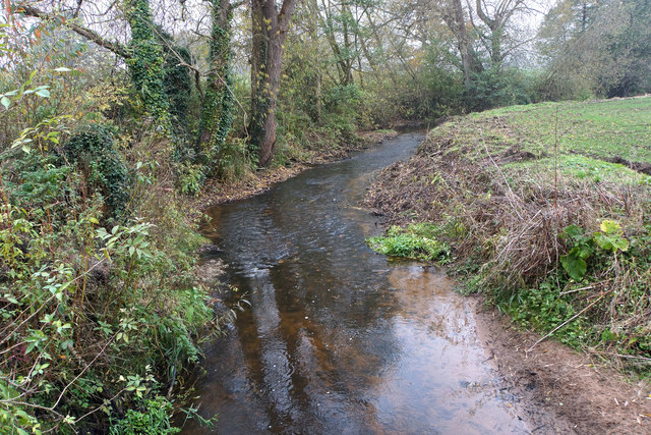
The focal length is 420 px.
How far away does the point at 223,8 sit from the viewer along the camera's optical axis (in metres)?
12.7

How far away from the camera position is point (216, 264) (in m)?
7.64

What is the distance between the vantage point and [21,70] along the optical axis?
5.41 m

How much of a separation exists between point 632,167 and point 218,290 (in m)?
7.63

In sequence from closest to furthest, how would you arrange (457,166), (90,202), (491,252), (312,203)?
(90,202)
(491,252)
(457,166)
(312,203)

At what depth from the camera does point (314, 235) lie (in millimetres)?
8938

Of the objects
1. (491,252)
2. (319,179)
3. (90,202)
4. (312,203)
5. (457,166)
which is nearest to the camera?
(90,202)

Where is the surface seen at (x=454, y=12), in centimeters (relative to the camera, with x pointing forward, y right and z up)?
(2458, 760, 1207)

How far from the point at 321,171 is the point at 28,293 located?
13118 millimetres

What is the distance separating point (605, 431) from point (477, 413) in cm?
98

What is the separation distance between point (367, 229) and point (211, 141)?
22.3 ft

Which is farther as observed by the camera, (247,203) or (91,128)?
(247,203)

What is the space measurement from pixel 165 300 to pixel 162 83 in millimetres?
8832

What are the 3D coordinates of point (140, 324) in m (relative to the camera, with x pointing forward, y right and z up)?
(4.02, -1.78, -1.03)

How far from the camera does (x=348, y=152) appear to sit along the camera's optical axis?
64.6 ft

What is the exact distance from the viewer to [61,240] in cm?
386

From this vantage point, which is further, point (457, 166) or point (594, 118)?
point (594, 118)

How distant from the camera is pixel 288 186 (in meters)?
13.7

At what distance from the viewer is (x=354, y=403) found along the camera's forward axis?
13.2 feet

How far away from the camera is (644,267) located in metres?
4.37

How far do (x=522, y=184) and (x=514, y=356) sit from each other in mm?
3369

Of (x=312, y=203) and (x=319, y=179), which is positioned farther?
(x=319, y=179)

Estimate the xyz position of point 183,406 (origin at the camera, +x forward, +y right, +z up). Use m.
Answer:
(4.08, -1.39, -1.85)
